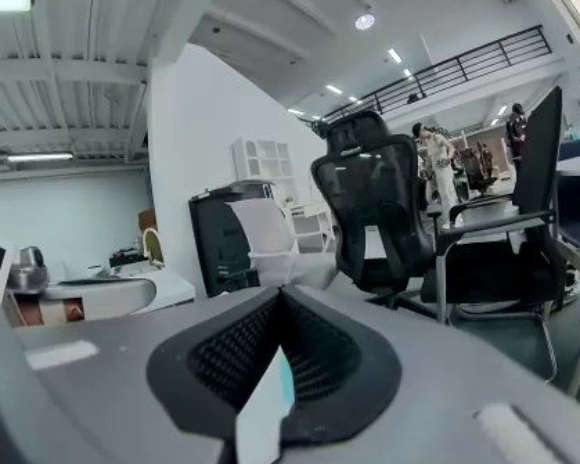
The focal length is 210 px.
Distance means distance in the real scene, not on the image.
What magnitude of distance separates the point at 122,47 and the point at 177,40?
2.283 ft

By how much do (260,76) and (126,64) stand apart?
5.533m

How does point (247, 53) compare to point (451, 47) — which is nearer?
point (451, 47)

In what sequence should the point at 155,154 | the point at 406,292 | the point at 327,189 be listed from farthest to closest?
the point at 155,154
the point at 406,292
the point at 327,189

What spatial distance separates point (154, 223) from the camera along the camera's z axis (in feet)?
7.007

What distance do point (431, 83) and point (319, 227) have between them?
4.562 m

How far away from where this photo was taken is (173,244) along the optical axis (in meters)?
1.513

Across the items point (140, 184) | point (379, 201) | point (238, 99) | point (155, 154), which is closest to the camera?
point (379, 201)

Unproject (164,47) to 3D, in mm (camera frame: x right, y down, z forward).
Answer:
(-1079, -1499, 1148)

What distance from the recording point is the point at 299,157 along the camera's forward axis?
3787 millimetres

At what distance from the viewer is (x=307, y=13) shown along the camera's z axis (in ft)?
10.944

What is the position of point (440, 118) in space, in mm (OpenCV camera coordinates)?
(3675, -2512, 3899)

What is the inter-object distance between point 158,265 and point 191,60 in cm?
292.8

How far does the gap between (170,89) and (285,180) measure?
7.357 feet

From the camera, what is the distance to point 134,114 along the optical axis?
2.043 m

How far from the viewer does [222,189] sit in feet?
4.578

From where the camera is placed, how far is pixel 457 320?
0.932 metres

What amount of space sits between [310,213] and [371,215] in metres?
1.838

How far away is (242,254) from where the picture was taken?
1.425 m

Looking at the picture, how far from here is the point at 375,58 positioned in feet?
14.875

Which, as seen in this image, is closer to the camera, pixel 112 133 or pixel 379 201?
pixel 379 201

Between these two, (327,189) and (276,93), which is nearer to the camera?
(327,189)

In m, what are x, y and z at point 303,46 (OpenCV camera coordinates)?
(0.494, -5.568, 4.780)
